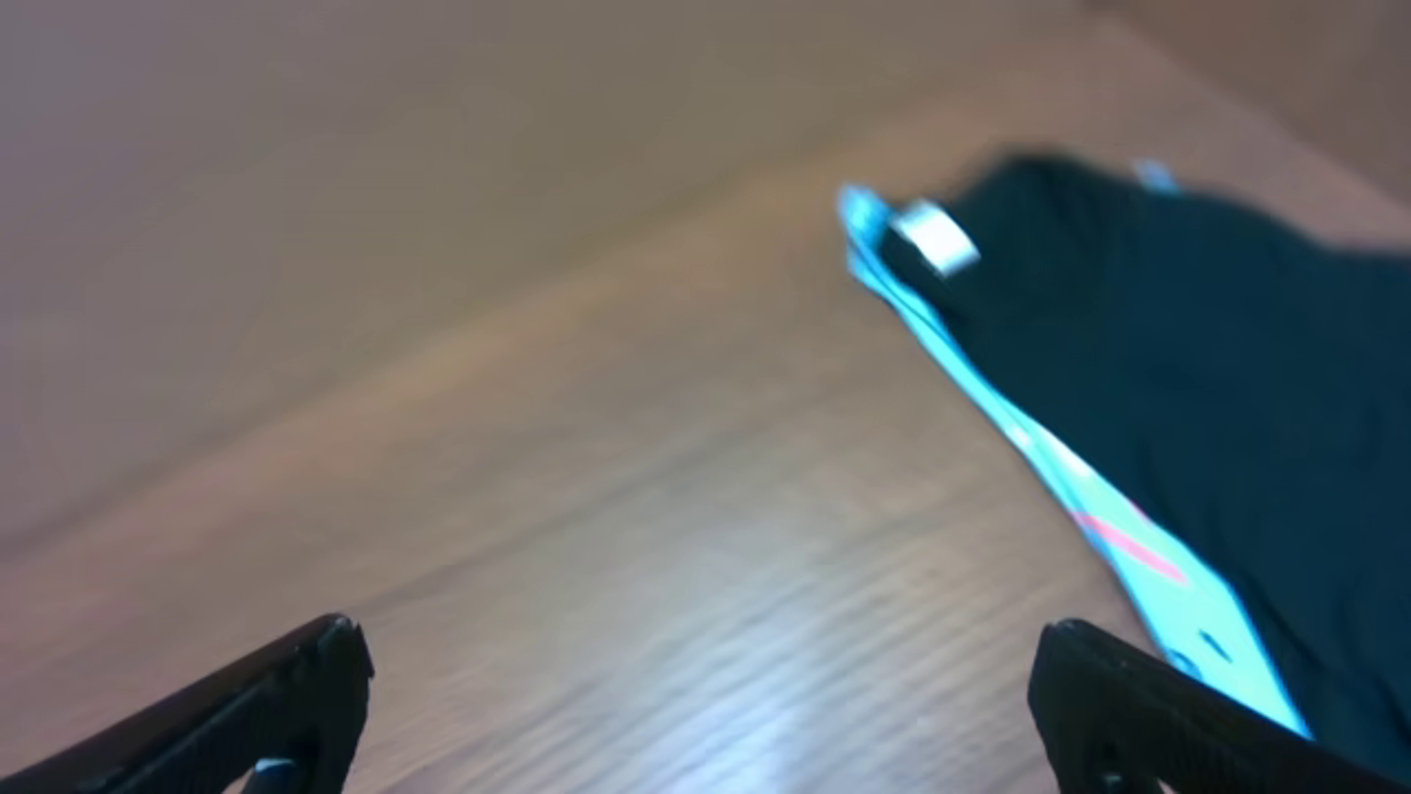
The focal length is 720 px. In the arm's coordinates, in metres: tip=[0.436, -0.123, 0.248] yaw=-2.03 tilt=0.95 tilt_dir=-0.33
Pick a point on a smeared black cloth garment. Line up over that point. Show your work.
Smeared black cloth garment: pixel (1193, 338)
Spot straight below the gripper: (803, 752)
Error right in the image ≈ 0.207 m
Error up in the image ≈ 0.186 m
Image right, in the arm's axes = (cos(yaw), sin(yaw)) = (cos(-2.03), sin(-2.03)) = (-0.443, -0.896)
Image up, in the arm's axes = (-sin(yaw), cos(yaw)) = (0.896, -0.443)
Move = error right · image right + error up · image up = 0.207 · (-0.443, -0.896) + 0.186 · (0.896, -0.443) = (0.075, -0.268) m
Goal = tip + move = (0.436, -0.123) + (0.075, -0.268) = (0.511, -0.391) m
Length of the move = √(0.075² + (-0.268)²) = 0.278 m
Lined up already (within 0.02 m)? 0.278 ≥ 0.02, so no
